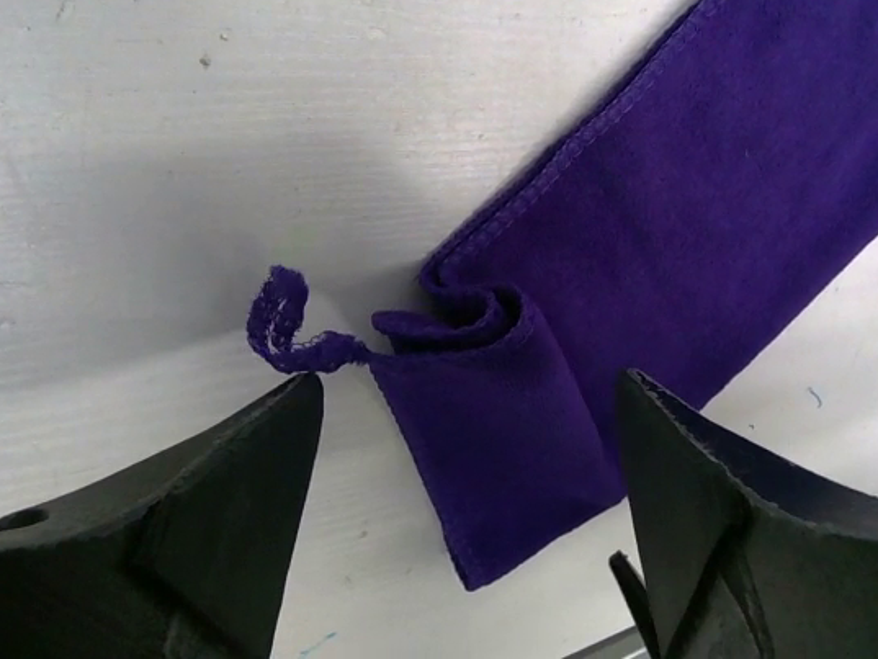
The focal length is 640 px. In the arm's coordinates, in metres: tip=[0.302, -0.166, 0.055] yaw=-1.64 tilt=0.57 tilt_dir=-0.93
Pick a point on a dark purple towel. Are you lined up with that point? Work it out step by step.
Dark purple towel: pixel (841, 66)
Where the gripper would land: (405, 291)
Error right in the image ≈ 0.161 m
Error up in the image ≈ 0.053 m
Image right, in the arm's axes = (cos(yaw), sin(yaw)) = (cos(-1.64), sin(-1.64)) = (-0.069, -0.998)
Image up, in the arm's axes = (-sin(yaw), cos(yaw)) = (0.998, -0.069)
Move = error right × image right + error up × image up = 0.161 × (-0.069, -0.998) + 0.053 × (0.998, -0.069) = (0.042, -0.164) m
Goal = tip + move = (0.302, -0.166) + (0.042, -0.164) = (0.344, -0.330) m
Length of the move = √(0.042² + (-0.164)²) = 0.169 m
Lined up (within 0.02 m)? 0.169 ≥ 0.02, so no
